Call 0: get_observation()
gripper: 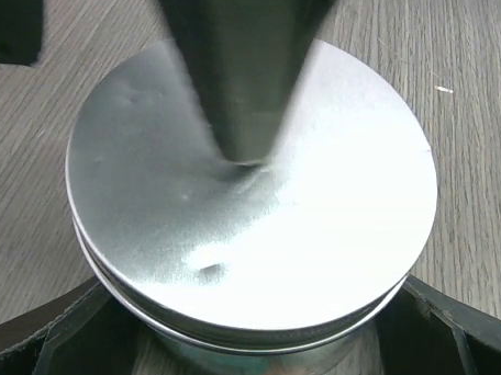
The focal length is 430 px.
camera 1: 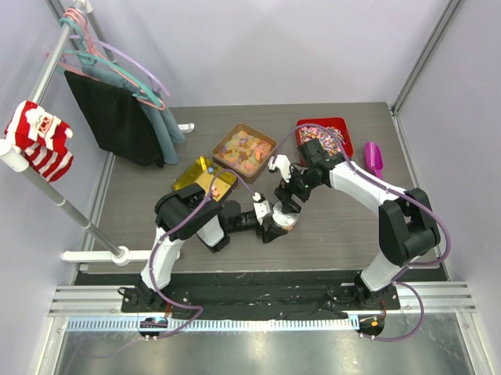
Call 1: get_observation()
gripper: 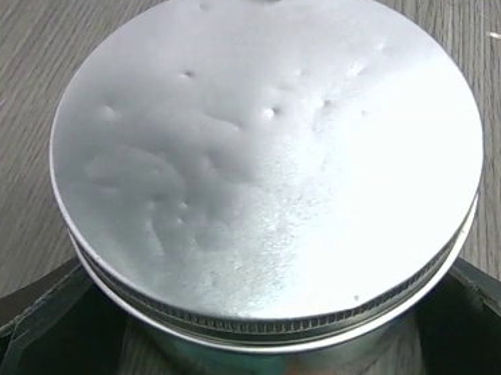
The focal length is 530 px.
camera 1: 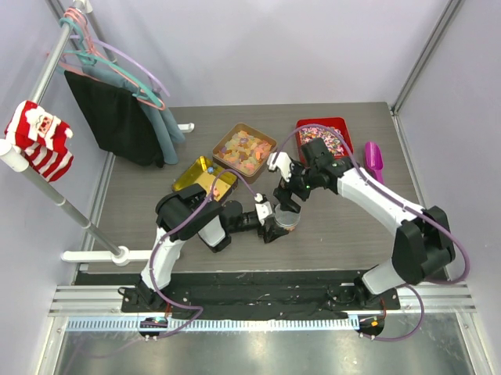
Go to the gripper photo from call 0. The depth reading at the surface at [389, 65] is 22.3 cm.
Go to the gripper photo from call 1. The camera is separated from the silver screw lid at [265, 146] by 9.4 cm.
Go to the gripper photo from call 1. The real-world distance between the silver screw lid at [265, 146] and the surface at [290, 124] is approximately 0.6 cm.
